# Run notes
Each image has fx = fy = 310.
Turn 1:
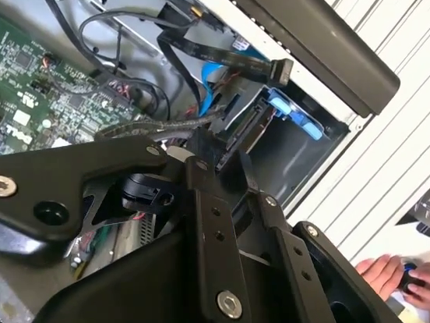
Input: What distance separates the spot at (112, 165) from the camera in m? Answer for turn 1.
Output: 0.094 metres.
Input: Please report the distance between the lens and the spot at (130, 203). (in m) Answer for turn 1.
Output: 0.105 metres.
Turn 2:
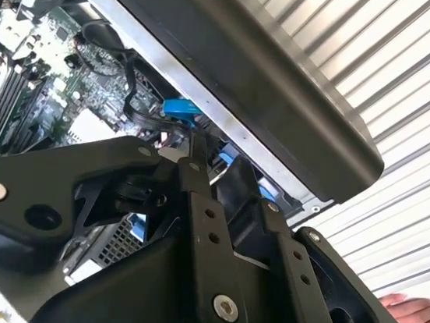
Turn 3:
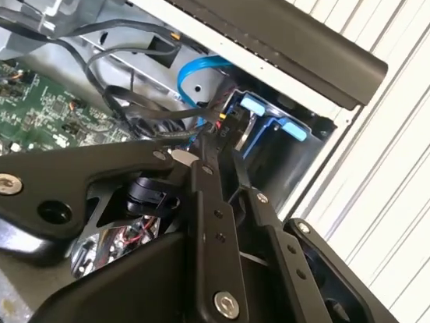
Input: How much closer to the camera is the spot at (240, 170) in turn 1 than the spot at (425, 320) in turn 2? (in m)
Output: 0.388 metres.
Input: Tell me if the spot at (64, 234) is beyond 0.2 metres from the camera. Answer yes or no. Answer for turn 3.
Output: No.
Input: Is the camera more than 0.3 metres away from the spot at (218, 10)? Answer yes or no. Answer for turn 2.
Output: No.
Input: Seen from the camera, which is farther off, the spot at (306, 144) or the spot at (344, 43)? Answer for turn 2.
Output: The spot at (344, 43).
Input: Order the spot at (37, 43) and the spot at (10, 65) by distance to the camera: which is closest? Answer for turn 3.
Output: The spot at (37, 43).
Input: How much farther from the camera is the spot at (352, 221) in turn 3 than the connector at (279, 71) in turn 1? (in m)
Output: 0.202 metres.
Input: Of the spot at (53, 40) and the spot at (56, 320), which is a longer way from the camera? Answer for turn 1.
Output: The spot at (53, 40).
